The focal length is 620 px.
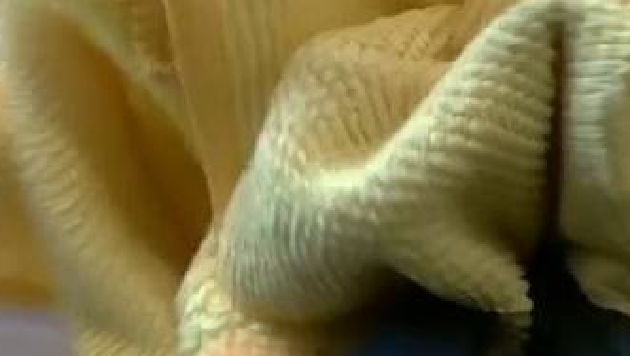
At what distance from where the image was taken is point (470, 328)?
0.070 meters

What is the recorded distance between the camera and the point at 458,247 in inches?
2.99

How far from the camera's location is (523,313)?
74mm

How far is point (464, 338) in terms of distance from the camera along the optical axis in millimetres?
67

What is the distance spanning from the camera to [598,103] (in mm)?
71

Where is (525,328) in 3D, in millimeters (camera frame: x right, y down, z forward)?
(26, 19, 73)

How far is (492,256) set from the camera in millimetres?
77

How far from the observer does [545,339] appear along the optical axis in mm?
68

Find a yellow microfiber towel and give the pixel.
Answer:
[386,158]

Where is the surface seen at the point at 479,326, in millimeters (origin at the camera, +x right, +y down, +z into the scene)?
(20, 18, 72)

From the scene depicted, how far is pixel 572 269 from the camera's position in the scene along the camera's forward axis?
0.082m
